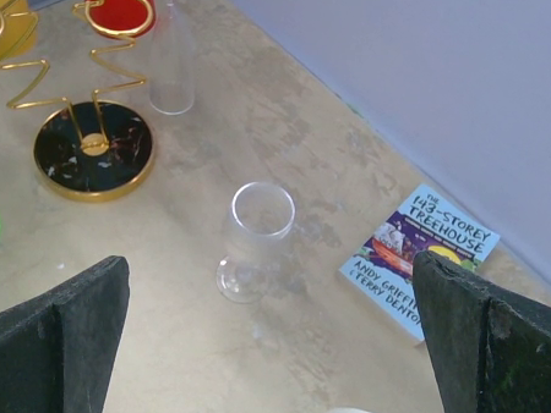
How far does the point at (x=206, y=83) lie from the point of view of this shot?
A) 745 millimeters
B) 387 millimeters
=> A)
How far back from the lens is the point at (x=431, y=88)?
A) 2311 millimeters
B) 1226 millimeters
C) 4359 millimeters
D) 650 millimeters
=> D)
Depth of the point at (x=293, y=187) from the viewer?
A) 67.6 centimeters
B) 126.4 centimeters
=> A)
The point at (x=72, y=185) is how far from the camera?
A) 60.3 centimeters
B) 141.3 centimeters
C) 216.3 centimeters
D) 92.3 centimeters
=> A)
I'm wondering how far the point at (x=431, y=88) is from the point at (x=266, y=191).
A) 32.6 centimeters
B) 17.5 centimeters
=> A)
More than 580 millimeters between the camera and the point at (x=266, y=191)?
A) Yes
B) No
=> B)
